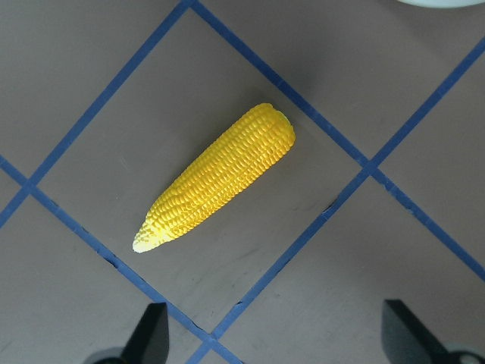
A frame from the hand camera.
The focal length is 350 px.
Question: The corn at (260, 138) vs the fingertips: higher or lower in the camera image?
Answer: Higher

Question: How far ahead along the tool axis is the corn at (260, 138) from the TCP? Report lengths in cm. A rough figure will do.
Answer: Around 15cm

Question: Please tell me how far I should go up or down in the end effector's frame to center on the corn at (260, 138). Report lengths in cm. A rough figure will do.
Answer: Up 8cm

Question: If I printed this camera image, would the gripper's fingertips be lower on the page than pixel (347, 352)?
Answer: No

